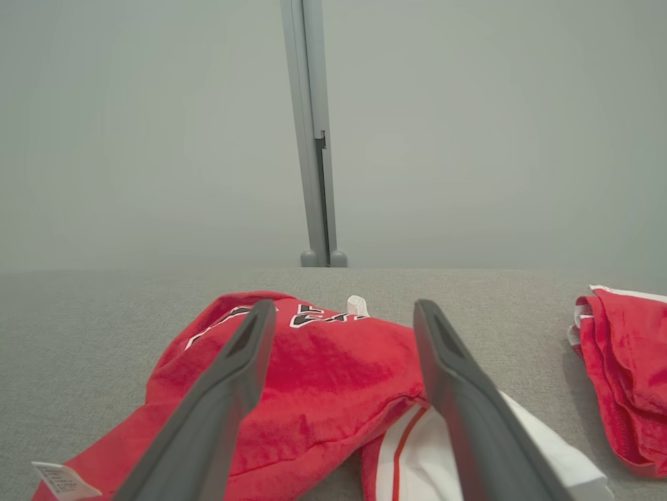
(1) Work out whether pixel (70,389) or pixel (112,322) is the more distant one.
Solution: pixel (112,322)
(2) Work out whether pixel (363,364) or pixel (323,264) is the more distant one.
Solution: pixel (323,264)
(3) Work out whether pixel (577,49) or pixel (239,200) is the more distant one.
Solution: pixel (239,200)
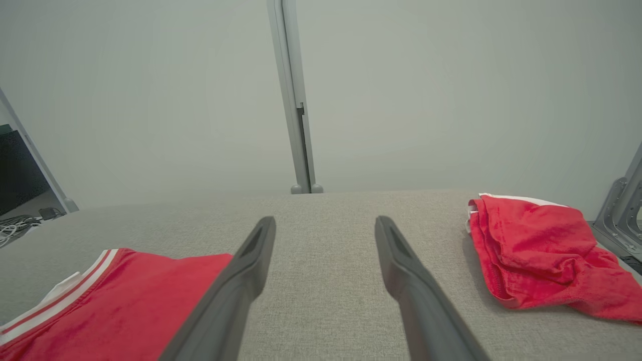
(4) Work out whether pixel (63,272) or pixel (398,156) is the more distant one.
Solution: pixel (398,156)
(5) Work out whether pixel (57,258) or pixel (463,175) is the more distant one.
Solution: pixel (463,175)
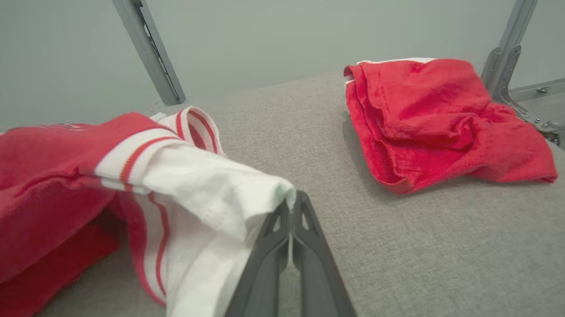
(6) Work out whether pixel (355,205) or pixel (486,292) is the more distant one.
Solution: pixel (355,205)
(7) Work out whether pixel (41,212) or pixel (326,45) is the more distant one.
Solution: pixel (326,45)
